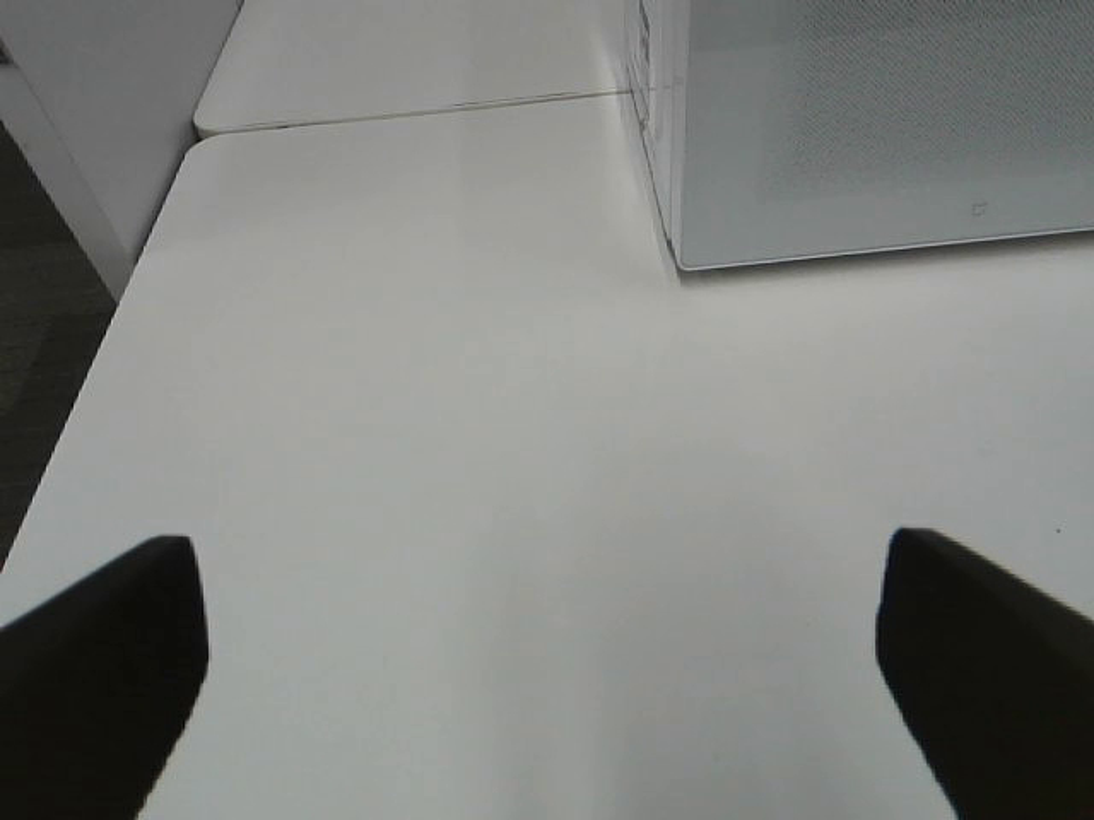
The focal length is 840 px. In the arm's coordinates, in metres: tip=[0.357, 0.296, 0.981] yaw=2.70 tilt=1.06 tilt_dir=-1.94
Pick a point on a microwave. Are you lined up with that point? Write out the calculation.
Microwave: pixel (872, 128)
Spot straight below the gripper: below the picture
Error right in the picture ≈ 0.158 m
Error up in the picture ≈ 0.331 m
Picture right, in the arm's axes = (cos(yaw), sin(yaw)) = (cos(2.70), sin(2.70)) = (-0.904, 0.427)
Picture up, in the arm's axes = (-sin(yaw), cos(yaw)) = (-0.427, -0.904)
Move = error right × picture right + error up × picture up = 0.158 × (-0.904, 0.427) + 0.331 × (-0.427, -0.904) = (-0.284, -0.232) m
Target = tip + move = (0.357, 0.296) + (-0.284, -0.232) = (0.073, 0.064) m
Length of the move = √((-0.284)² + (-0.232)²) = 0.367 m
Lined up (within 0.02 m)? 0.367 ≥ 0.02, so no
